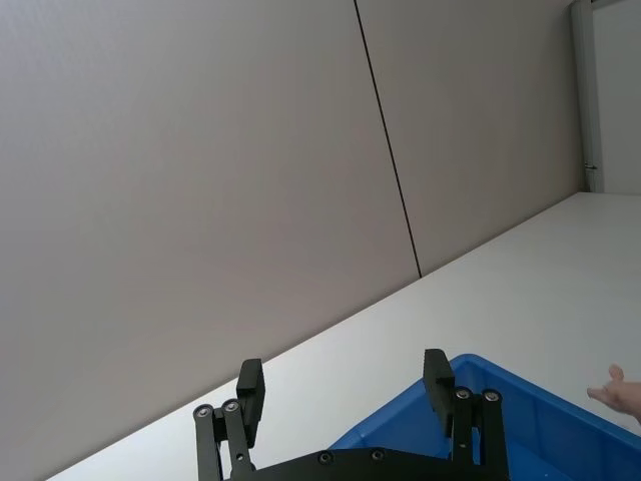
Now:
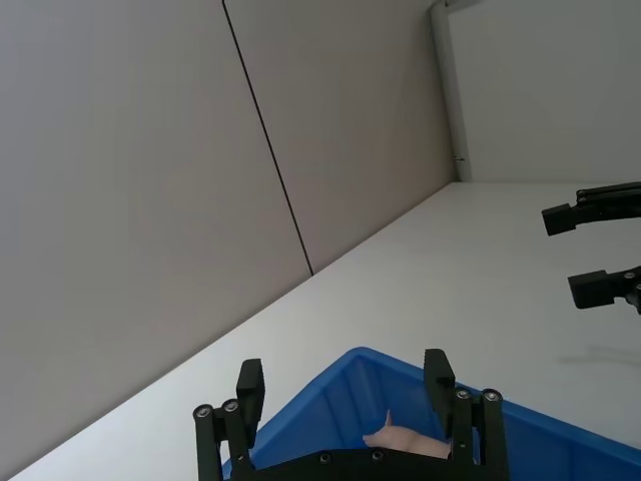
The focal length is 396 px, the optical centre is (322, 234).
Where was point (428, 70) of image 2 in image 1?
[563, 71]
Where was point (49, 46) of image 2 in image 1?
[216, 67]
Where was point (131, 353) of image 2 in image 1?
[257, 328]
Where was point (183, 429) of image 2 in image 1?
[298, 400]
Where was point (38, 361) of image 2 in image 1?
[189, 324]
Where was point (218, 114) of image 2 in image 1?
[346, 121]
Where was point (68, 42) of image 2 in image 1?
[230, 62]
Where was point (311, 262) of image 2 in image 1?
[421, 264]
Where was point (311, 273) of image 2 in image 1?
[420, 275]
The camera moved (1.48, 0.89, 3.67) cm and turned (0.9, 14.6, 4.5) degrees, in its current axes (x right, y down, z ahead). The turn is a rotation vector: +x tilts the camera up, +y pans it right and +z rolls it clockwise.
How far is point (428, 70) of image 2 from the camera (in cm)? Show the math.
Same point in image 1: (563, 71)
Lens distortion: small
Corrected for the turn = (563, 71) rotated by (-0.9, -14.6, -4.5) degrees = (429, 82)
Shift in y = 82 - 70 = 12 px
Pixels from centre = 82 - 234 = -152 px
Depth = (focal length * move down - pixels from centre * move ahead) / shift = (396 * 0.89 - (-152) * 3.67) / 12 = (352.44 - (-557.84)) / 12 = 910.28 / 12 = 75.9 cm
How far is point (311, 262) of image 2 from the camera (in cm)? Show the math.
Same point in image 1: (421, 264)
Lens distortion: small
Corrected for the turn = (421, 264) rotated by (-0.9, -14.6, -4.5) degrees = (320, 266)
Shift in x = 320 - 311 = 9 px, too small to triangulate
Depth by eye ~ 64.6 cm
